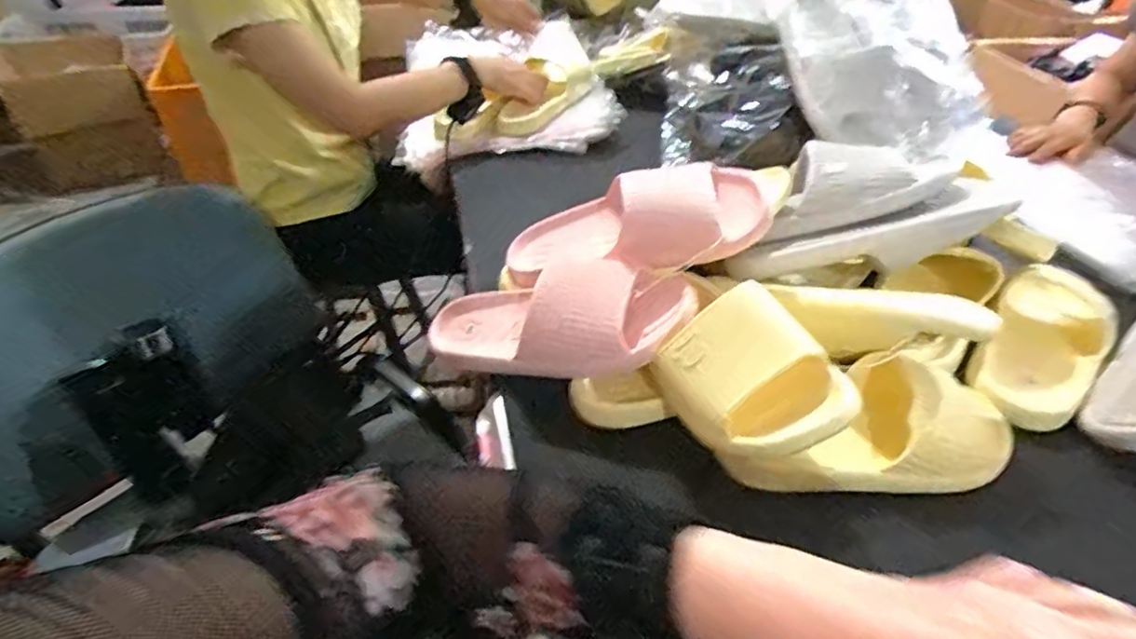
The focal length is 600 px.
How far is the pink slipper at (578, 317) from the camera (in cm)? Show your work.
Edge pixels: (435, 315), (696, 314)
True size across the view ~ 23.3 cm
Apparent size = sqrt((696 - 435)**2 + (315 - 314)**2) = 261 px
Depth = focal length * true size / apparent size = 600 * 23.3 / 261 = 53.6 cm
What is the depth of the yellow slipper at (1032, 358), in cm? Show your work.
Edge pixels: (1084, 279), (1009, 422)
True size across the view ~ 15.5 cm
Apparent size = sqrt((1084 - 1009)**2 + (422 - 279)**2) = 161 px
Depth = focal length * true size / apparent size = 600 * 15.5 / 161 = 57.8 cm
